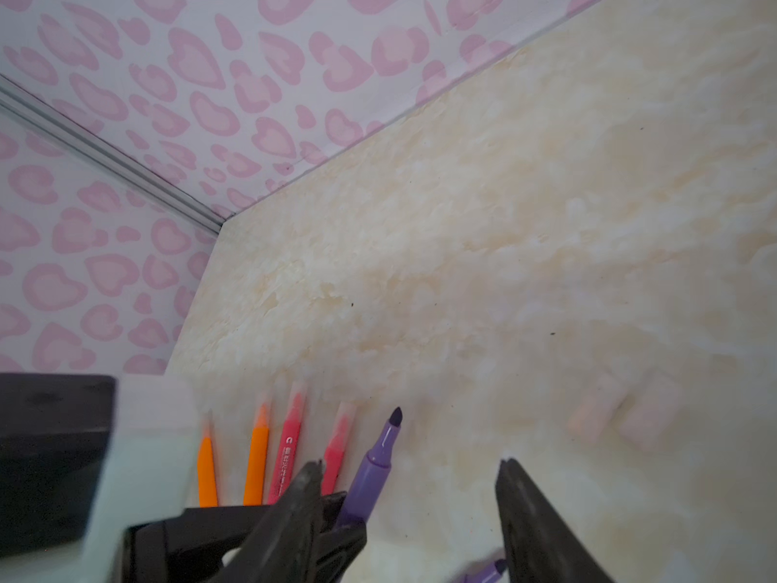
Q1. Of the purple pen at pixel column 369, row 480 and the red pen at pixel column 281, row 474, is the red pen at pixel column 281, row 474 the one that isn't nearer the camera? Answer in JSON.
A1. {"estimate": "yes"}

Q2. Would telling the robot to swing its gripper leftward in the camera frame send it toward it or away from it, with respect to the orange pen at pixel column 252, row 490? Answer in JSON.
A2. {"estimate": "toward it"}

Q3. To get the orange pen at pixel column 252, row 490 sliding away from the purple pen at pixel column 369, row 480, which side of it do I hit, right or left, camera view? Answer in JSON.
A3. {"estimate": "right"}

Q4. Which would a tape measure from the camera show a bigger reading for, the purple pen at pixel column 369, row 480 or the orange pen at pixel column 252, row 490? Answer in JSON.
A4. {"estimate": "the orange pen"}

